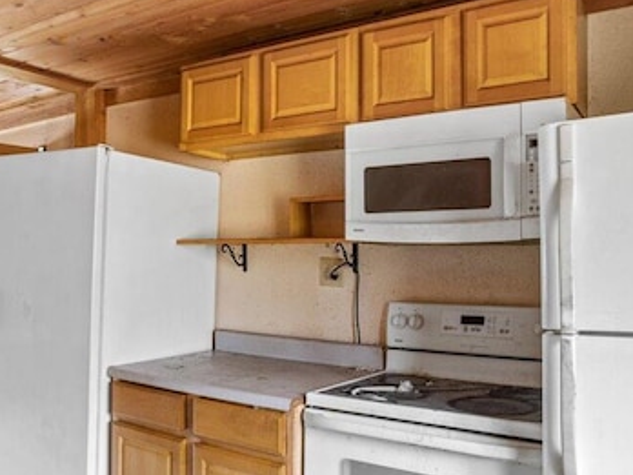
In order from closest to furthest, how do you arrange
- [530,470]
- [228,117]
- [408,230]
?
[530,470]
[408,230]
[228,117]

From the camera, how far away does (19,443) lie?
2.69 meters

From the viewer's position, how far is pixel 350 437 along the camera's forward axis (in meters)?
1.91

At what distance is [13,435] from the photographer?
2714 millimetres

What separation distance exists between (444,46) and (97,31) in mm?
1546

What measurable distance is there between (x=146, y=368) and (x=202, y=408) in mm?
411

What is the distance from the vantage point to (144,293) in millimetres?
2662

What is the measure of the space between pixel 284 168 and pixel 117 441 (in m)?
1.35

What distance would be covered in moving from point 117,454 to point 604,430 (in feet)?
6.11

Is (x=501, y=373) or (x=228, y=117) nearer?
(x=501, y=373)

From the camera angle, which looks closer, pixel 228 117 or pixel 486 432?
pixel 486 432

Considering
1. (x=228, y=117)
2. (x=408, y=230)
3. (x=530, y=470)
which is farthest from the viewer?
(x=228, y=117)

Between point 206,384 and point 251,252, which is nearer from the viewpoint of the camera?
point 206,384

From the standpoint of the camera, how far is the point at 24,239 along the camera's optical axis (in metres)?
2.70

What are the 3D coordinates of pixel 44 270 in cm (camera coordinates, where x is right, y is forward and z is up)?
(-113, 262, -14)

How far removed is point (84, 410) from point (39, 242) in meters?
0.73

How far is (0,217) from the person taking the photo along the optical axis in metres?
2.81

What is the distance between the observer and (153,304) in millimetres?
2705

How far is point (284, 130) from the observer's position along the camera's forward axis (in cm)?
242

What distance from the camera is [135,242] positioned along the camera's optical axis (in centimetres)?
262

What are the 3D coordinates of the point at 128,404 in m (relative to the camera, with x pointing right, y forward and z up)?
(-0.74, 2.45, -0.66)

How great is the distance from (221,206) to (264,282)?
0.47m

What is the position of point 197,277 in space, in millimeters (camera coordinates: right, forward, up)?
(-556, 2923, -189)
